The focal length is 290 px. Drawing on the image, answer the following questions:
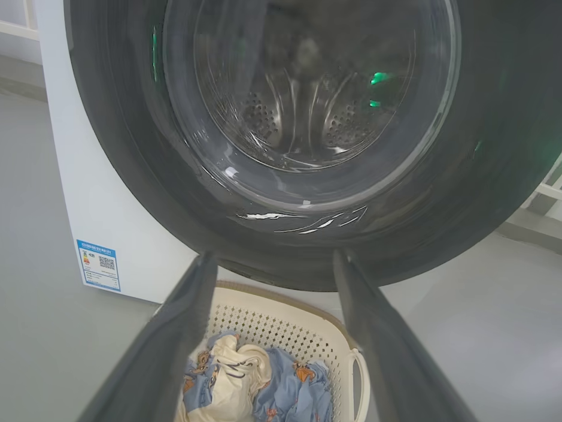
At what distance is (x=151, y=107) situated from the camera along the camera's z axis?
354 mm

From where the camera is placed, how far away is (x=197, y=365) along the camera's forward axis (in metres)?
0.471

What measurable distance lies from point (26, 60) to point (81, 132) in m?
1.429

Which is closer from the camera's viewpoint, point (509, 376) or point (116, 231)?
point (116, 231)

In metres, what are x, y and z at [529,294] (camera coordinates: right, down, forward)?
(0.853, 0.284, 0.955)

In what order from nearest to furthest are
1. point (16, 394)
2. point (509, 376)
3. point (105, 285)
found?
point (16, 394)
point (105, 285)
point (509, 376)

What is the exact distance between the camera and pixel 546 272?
1.115 meters

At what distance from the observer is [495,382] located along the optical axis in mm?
621

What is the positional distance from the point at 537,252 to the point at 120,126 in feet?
5.304

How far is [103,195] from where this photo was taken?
1.430 feet

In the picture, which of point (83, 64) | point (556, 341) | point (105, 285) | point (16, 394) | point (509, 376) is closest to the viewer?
point (83, 64)

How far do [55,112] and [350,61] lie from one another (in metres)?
0.374

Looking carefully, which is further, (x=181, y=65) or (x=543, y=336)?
(x=543, y=336)

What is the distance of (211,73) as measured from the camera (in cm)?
36.4

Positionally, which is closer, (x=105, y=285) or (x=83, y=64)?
(x=83, y=64)

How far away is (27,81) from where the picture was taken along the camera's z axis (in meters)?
1.177

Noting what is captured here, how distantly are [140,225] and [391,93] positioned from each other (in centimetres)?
39.9

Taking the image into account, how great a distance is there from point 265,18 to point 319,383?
48.3cm

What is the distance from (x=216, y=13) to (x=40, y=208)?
695 millimetres

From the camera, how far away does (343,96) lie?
0.367 meters

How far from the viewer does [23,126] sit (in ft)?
3.380

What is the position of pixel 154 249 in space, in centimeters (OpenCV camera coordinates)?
(-20.7, 6.4, 48.1)

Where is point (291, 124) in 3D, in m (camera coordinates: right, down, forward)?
(0.015, -0.114, 0.396)
